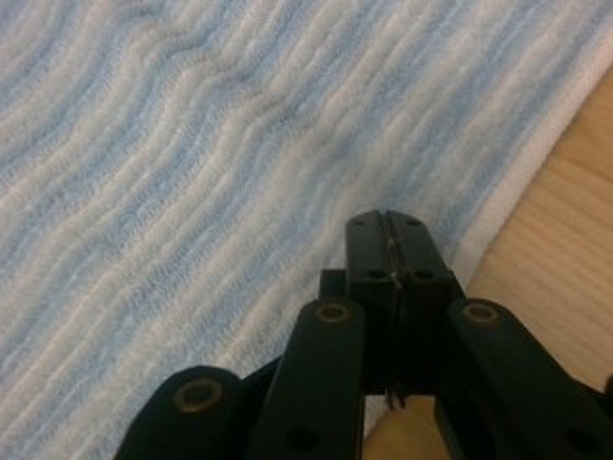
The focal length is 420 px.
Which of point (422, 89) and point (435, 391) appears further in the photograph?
point (422, 89)

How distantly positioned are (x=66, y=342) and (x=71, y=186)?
0.043m

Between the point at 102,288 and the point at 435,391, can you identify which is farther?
the point at 102,288

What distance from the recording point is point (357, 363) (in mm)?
61

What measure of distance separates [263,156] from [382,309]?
0.207 ft

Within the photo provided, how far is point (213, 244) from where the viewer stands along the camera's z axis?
11.8 cm

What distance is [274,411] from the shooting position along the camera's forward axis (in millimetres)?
53

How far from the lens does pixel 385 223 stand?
0.310 feet

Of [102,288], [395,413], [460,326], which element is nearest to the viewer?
[460,326]

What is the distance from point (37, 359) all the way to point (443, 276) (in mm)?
107

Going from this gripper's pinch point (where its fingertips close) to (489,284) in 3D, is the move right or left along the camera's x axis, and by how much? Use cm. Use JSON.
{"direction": "right", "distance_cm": 3.1}

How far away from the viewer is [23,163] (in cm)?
12.8

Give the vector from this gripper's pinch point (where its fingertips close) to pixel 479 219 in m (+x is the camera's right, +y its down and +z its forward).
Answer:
(0.030, -0.009, 0.001)

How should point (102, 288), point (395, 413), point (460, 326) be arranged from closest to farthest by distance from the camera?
1. point (460, 326)
2. point (395, 413)
3. point (102, 288)

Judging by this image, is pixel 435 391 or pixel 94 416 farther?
pixel 94 416

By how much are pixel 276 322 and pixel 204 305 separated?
0.020m

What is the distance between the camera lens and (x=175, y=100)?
128 mm

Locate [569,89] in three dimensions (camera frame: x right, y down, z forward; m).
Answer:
(0.079, -0.042, 0.119)

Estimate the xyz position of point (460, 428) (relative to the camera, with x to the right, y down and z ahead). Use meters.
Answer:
(0.026, 0.033, 0.068)

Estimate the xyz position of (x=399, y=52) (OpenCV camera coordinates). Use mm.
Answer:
(29, -54, 125)

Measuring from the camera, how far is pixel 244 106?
0.126 meters

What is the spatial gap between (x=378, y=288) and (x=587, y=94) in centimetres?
9.7

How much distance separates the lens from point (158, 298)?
11.6 centimetres

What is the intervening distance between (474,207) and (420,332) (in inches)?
2.03

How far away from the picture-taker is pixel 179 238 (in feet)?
0.390

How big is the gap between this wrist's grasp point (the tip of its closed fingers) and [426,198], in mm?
23

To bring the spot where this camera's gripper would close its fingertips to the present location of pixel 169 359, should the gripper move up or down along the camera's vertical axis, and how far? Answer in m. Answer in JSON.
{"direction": "down", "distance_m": 0.027}
